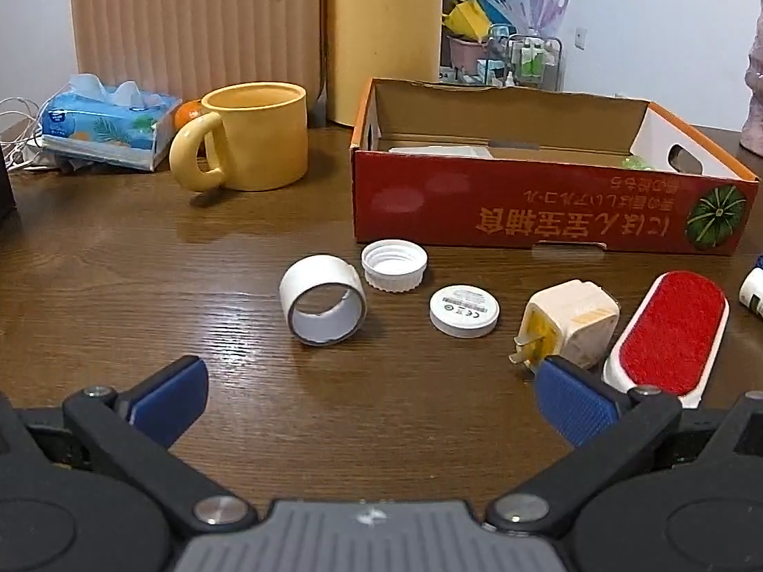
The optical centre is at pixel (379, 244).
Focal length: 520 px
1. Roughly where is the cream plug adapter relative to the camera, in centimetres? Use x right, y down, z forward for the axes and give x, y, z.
(9.4, 4.6, 22.9)
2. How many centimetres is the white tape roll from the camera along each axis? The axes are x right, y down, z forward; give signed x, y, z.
(-2.9, 4.2, 28.8)
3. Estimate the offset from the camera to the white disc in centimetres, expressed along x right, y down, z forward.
(5.2, 4.4, 28.5)
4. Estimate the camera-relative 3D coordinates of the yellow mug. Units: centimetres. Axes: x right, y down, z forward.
(-10.4, -7.3, 41.8)
